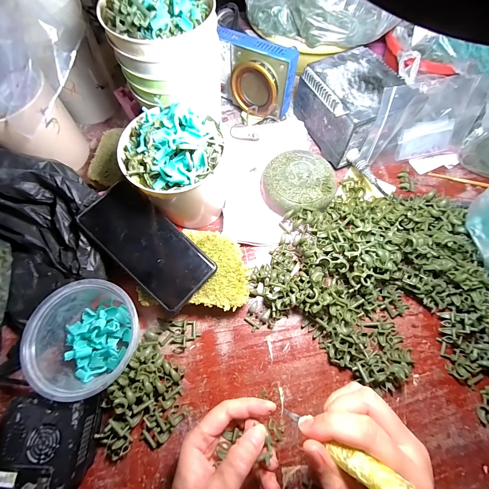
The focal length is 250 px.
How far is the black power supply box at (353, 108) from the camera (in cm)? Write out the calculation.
Edge pixels: (382, 59), (320, 152)
Real size parallel to the image plane ~ 16.9 cm
Size in pixels = sqrt((382 - 320)**2 + (152 - 59)**2) = 112 px
Depth = focal length * real size / size in pixels = 250 * 16.9 / 112 = 37.7 cm
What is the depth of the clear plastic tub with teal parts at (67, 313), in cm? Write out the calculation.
Edge pixels: (79, 280), (79, 401)
Real size parallel to the image plane ~ 13.8 cm
Size in pixels = 401 - 280 = 121 px
Depth = focal length * real size / size in pixels = 250 * 13.8 / 121 = 28.5 cm
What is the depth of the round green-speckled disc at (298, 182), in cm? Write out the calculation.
Edge pixels: (260, 182), (336, 182)
Real size parallel to the image plane ~ 11.2 cm
Size in pixels = 336 - 260 = 76 px
Depth = focal length * real size / size in pixels = 250 * 11.2 / 76 = 36.8 cm
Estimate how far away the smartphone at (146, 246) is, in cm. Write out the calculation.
Edge pixels: (98, 199), (195, 293)
Real size parallel to the image plane ~ 15.8 cm
Size in pixels = sqrt((195 - 98)**2 + (293 - 199)**2) = 135 px
Depth = focal length * real size / size in pixels = 250 * 15.8 / 135 = 29.3 cm
